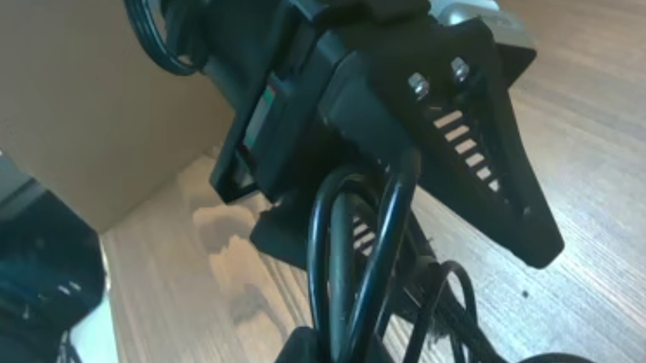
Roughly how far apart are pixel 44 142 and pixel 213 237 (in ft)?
0.87

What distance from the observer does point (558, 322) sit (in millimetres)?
421

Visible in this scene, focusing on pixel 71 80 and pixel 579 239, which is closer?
pixel 579 239

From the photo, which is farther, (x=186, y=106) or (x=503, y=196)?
(x=186, y=106)

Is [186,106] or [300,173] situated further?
[186,106]

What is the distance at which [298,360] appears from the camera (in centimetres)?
8.0

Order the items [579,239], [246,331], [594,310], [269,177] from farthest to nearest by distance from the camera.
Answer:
[246,331] > [579,239] > [594,310] > [269,177]

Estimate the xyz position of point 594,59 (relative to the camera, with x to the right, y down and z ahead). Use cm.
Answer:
(27.9, -12.5, 55.9)

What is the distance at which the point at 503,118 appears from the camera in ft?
0.57

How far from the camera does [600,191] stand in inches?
18.46

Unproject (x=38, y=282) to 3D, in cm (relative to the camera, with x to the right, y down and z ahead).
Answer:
(-95.7, 33.9, 193.3)

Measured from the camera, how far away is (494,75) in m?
0.17

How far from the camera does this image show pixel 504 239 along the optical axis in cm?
15.9

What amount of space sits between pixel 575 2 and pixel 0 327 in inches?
75.83

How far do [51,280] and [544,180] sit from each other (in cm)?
186.3

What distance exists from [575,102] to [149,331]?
0.52 meters

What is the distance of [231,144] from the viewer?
205 mm

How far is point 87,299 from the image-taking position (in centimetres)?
204.1

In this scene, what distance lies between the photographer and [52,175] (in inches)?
30.41

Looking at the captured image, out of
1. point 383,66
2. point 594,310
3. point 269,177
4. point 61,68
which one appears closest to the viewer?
point 383,66

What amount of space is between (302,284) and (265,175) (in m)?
0.40

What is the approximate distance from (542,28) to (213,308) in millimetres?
487

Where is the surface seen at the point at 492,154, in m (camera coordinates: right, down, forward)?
(0.053, -0.008, 0.173)
